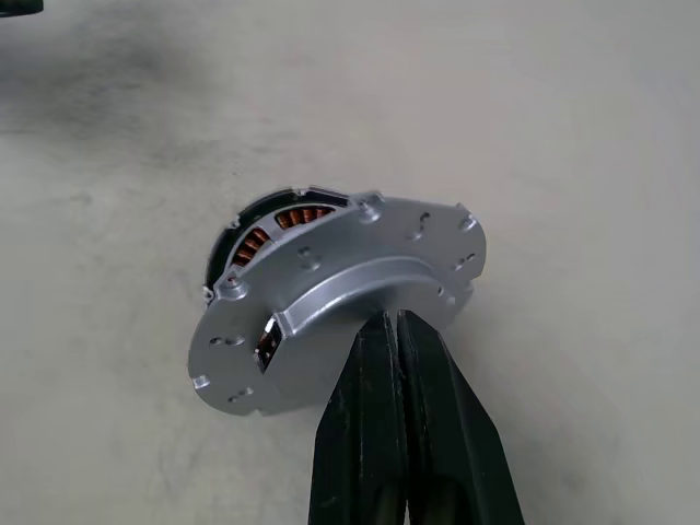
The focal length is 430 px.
Of pixel 175,269 and pixel 164,149, the lower depth value goes to pixel 175,269.
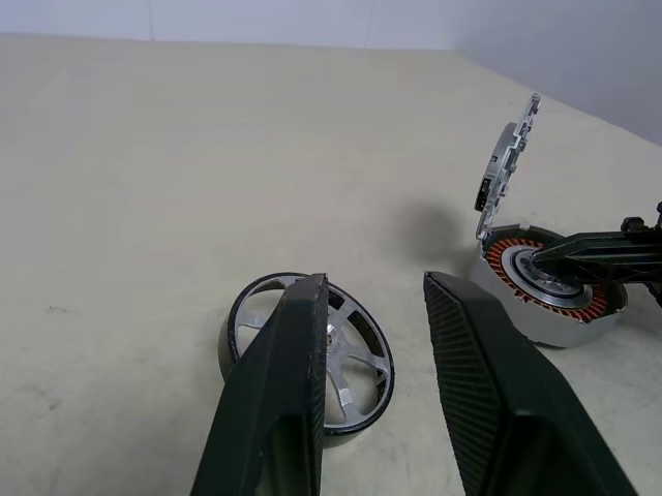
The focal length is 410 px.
Of pixel 138,381 and pixel 318,481, the lower depth value goes to pixel 318,481.
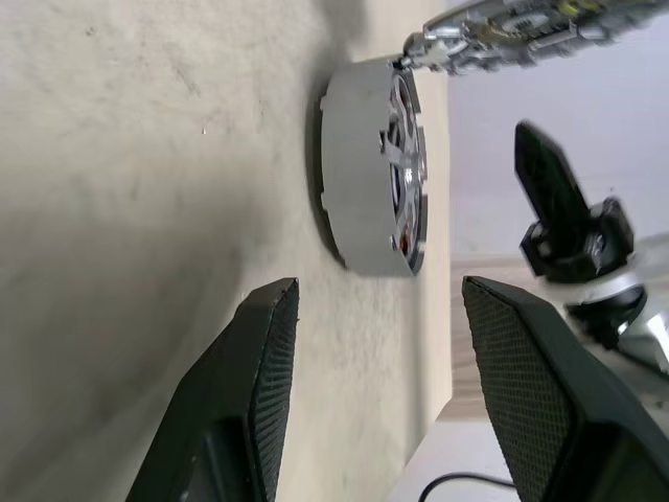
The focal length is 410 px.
Of pixel 399,333 and pixel 152,66, the lower depth value goes to pixel 152,66.
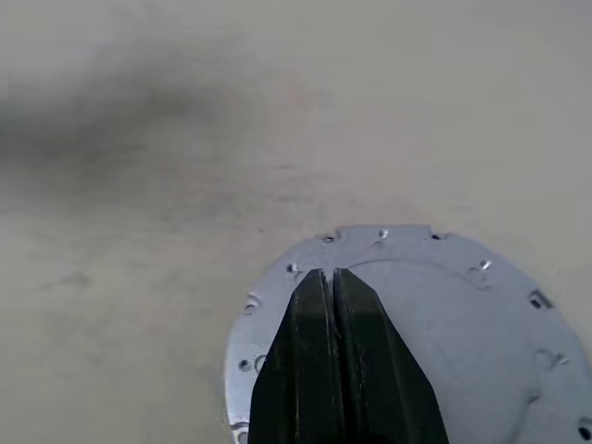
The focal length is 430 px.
Of pixel 298,304 and pixel 265,181, the lower depth value goes to pixel 298,304.
